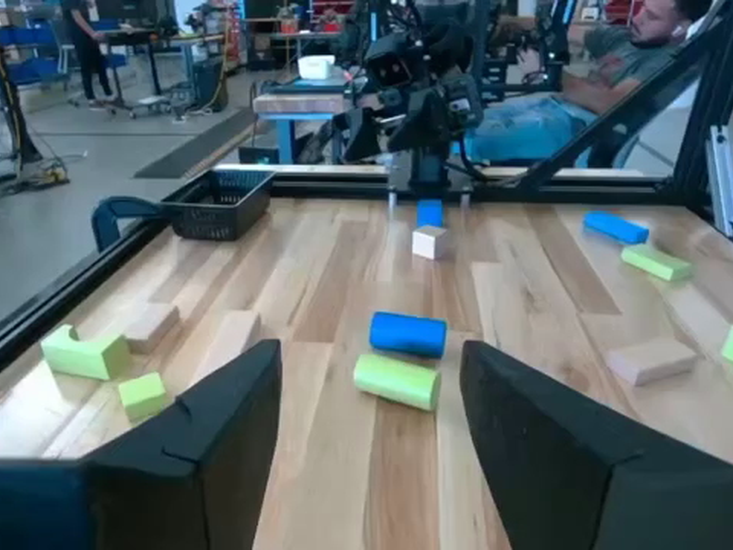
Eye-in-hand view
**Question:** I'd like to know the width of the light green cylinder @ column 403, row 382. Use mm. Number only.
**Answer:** 28

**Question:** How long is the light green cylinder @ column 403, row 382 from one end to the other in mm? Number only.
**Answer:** 63

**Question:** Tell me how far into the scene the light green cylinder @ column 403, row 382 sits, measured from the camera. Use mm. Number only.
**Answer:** 365

